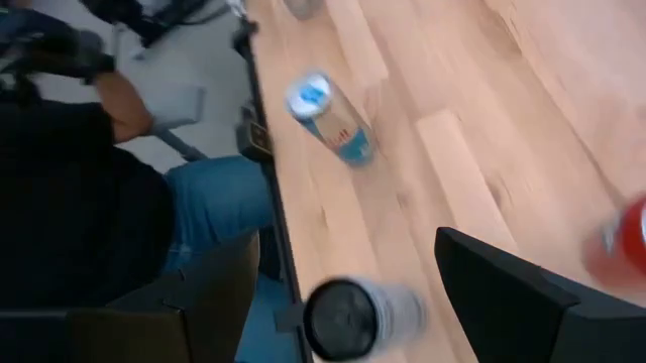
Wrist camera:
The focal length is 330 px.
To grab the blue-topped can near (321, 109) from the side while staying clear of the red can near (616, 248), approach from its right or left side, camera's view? Left.
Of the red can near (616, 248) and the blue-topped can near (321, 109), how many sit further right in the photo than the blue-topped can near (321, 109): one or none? One.
